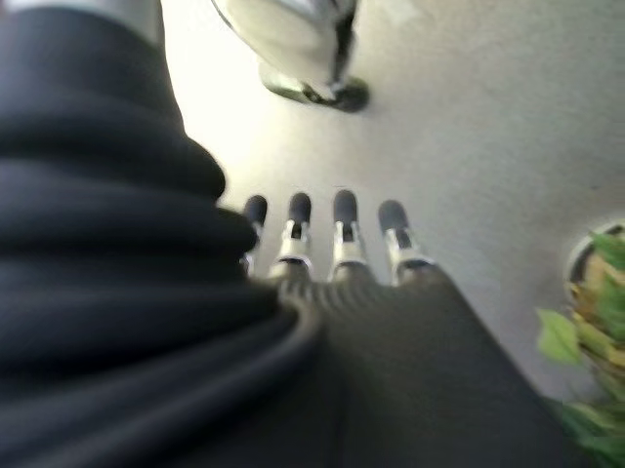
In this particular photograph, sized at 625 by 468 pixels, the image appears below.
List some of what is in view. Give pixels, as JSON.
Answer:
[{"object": "green plant", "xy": [585, 361]}]

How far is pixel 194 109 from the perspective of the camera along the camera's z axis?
54.1 cm

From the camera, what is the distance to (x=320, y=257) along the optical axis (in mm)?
578

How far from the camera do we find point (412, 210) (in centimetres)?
55.2

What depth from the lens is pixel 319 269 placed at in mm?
580

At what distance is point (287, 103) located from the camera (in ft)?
1.752
